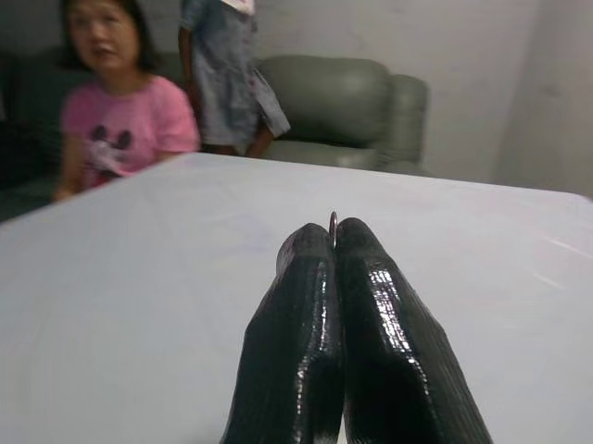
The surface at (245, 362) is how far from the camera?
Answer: 0.062 m.
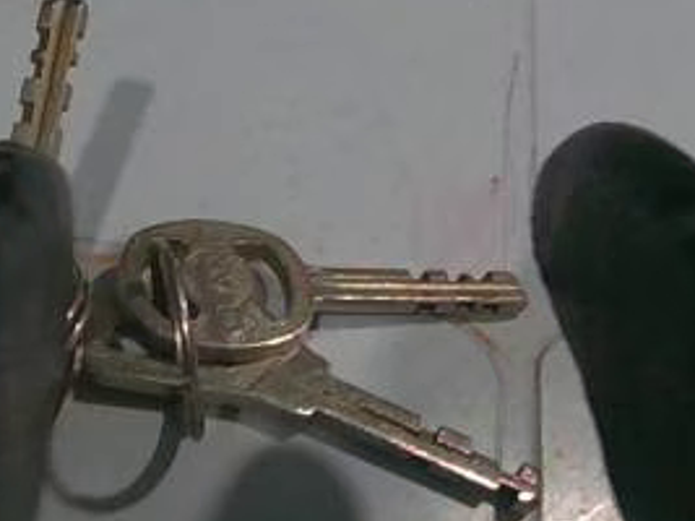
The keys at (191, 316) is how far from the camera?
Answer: 0.122 m.
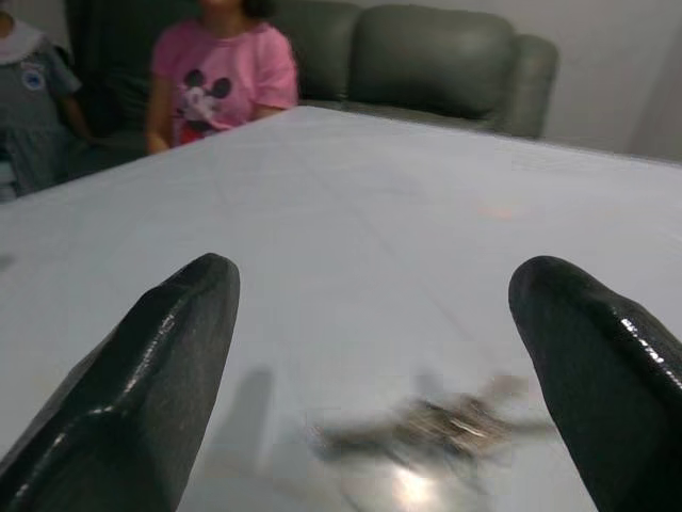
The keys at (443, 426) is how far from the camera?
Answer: 0.190 m.
